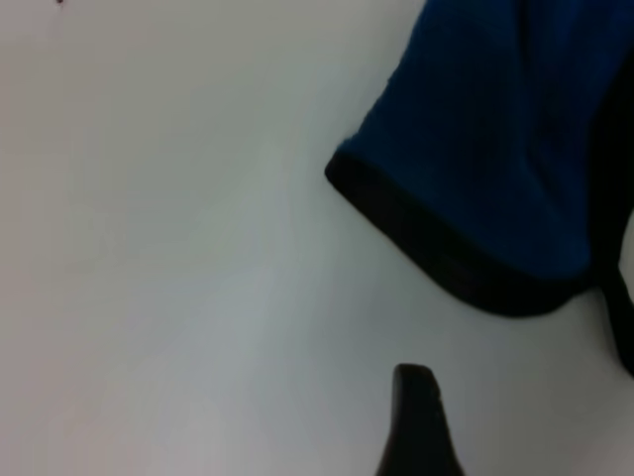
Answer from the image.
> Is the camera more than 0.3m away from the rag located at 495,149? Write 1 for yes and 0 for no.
0
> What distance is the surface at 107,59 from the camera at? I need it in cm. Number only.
23.0
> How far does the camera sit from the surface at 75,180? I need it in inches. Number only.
9.1
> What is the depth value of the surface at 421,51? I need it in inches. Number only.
8.4
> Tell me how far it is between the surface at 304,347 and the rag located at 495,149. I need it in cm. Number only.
10.2
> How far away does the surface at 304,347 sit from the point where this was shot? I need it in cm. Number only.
23.3
